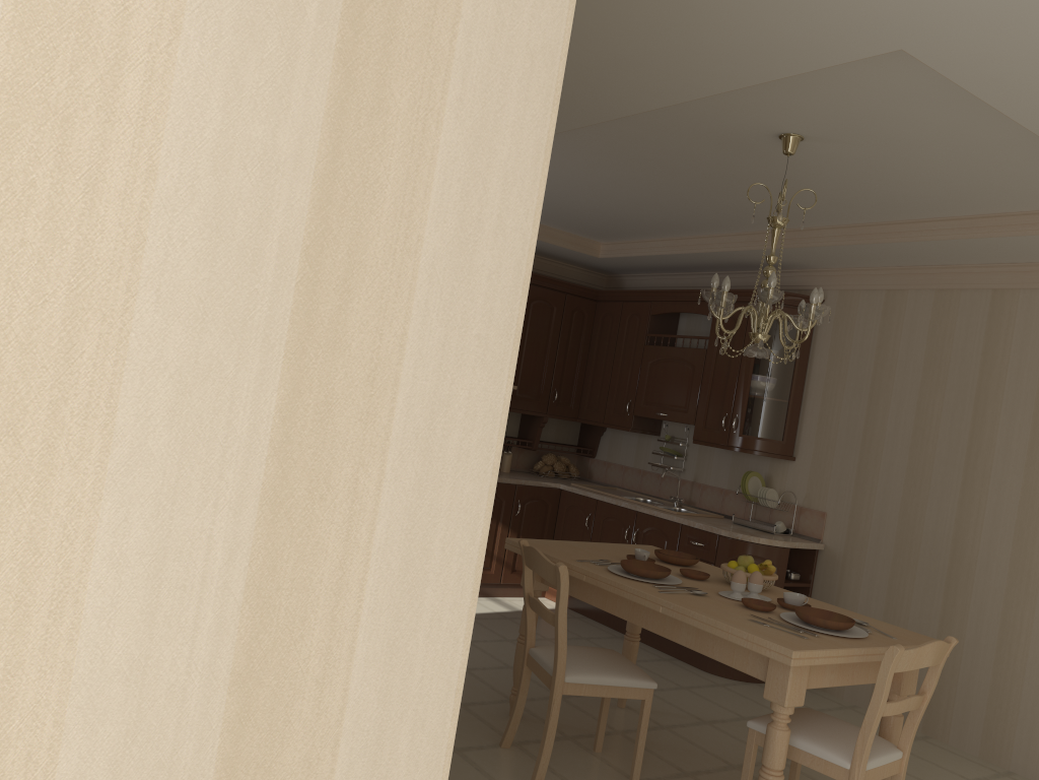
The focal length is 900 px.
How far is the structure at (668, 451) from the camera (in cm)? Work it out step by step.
Edges: (679, 423), (663, 475)
True span: about 38.8 cm
Span in the image = sqrt((679 - 663)^2 + (475 - 423)^2) = 54 px
Depth = focal length * true span / span in the image = 900 * 38.8 / 54 = 646.7 cm
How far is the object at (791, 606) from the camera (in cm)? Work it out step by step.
Edges: (776, 600), (812, 607)
True span: about 13.7 cm
Span in the image = sqrt((812 - 776)^2 + (607 - 600)^2) = 37 px
Depth = focal length * true span / span in the image = 900 * 13.7 / 37 = 333.2 cm
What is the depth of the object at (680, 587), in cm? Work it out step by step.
Edges: (654, 585), (700, 588)
True span: about 17.7 cm
Span in the image = sqrt((700 - 654)^2 + (588 - 585)^2) = 46 px
Depth = focal length * true span / span in the image = 900 * 17.7 / 46 = 346.3 cm
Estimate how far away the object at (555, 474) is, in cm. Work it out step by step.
Edges: (533, 472), (578, 476)
True span: about 34.6 cm
Span in the image = sqrt((578 - 533)^2 + (476 - 472)^2) = 45 px
Depth = focal length * true span / span in the image = 900 * 34.6 / 45 = 692.0 cm
